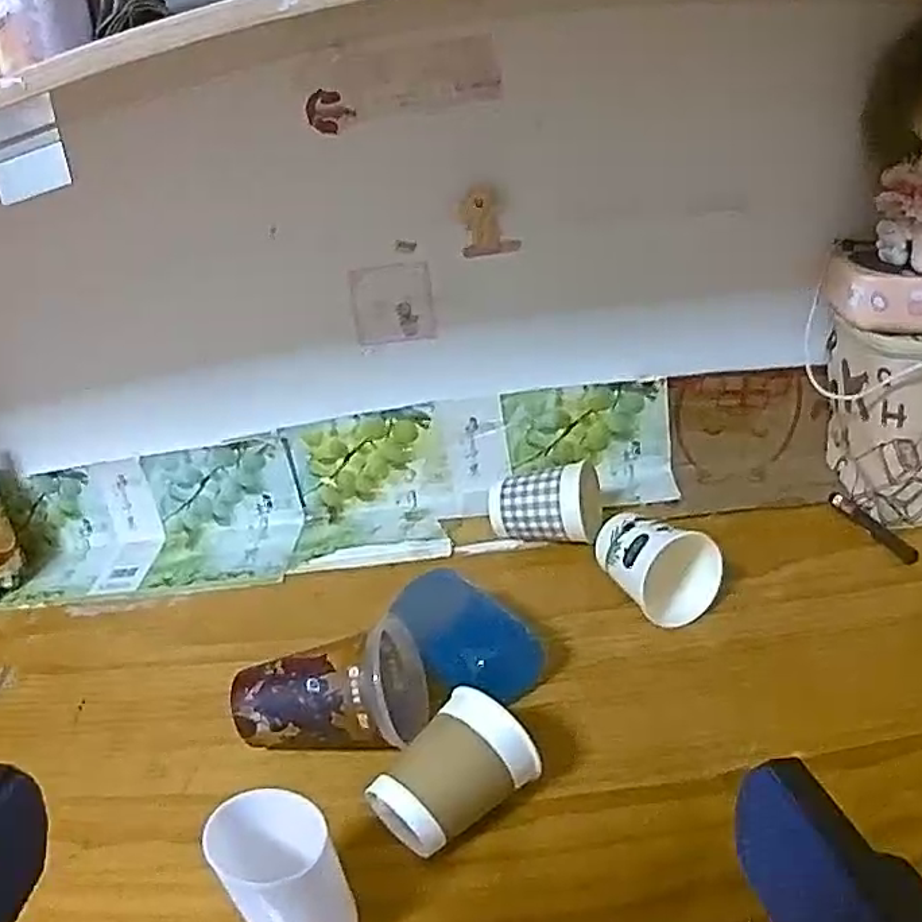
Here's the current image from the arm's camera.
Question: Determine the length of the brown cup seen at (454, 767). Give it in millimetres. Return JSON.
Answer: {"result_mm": 94}

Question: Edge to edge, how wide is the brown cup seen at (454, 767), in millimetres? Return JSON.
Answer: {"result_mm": 60}

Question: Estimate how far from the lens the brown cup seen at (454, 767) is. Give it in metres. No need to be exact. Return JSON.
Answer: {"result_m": 0.44}

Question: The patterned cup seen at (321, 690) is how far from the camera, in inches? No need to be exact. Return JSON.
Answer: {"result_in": 20}

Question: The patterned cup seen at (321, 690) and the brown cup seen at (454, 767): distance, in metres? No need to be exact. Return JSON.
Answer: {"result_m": 0.10}

